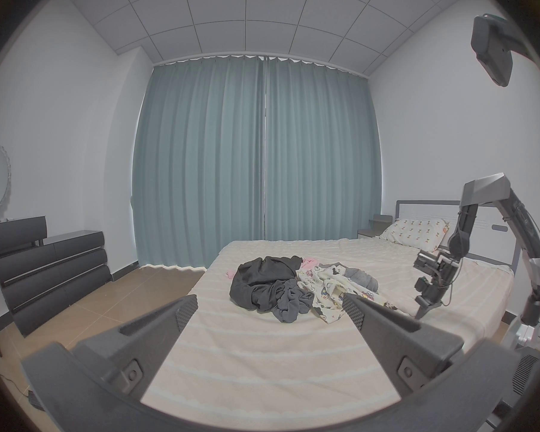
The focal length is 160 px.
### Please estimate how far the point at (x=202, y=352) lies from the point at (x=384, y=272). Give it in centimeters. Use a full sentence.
Going straight from the point at (x=202, y=352) to the point at (x=384, y=272) covers 91.2 centimeters.

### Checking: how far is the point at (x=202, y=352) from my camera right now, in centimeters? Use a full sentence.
The estimated depth of the point at (x=202, y=352) from the camera is 28.0 centimeters.

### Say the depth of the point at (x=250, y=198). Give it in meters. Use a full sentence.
Relative to the camera, the point at (x=250, y=198) sits at a depth of 1.708 meters.

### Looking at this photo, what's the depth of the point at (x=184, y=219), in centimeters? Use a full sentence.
Relative to the camera, the point at (x=184, y=219) sits at a depth of 164.8 centimeters.

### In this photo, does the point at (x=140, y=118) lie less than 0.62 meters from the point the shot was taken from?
nope

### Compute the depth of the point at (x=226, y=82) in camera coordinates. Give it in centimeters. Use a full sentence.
Looking through the camera, the point at (x=226, y=82) is about 156.1 centimeters away.

